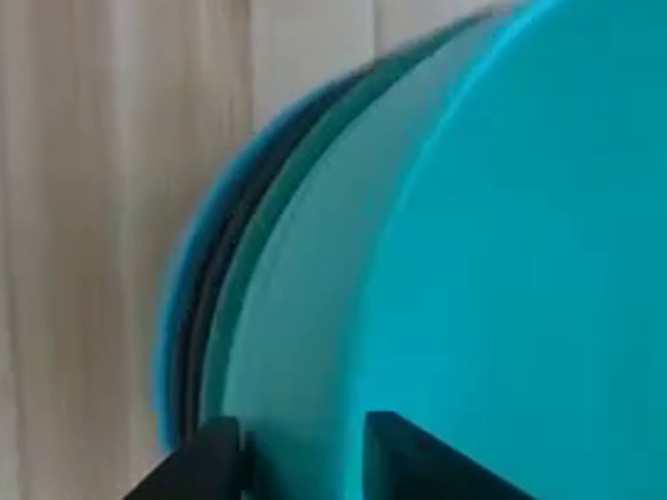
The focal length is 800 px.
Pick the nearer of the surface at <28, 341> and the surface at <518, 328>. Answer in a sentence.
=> When the surface at <28, 341> and the surface at <518, 328> are compared by distance to the camera, the closer is the surface at <518, 328>.
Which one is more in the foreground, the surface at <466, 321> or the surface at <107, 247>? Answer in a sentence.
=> Between the surface at <107, 247> and the surface at <466, 321>, the nearer to the camera turns out to be the surface at <466, 321>.
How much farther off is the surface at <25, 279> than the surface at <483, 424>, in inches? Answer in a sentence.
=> Along the optical axis, the surface at <25, 279> is offset behind the surface at <483, 424> by 1.3 inches.
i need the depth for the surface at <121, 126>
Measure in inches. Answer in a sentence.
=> The surface at <121, 126> sits 9.3 inches from the camera.
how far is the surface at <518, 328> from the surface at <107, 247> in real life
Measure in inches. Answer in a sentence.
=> A string stretched from the surface at <107, 247> to the surface at <518, 328> would measure 4.7 inches.
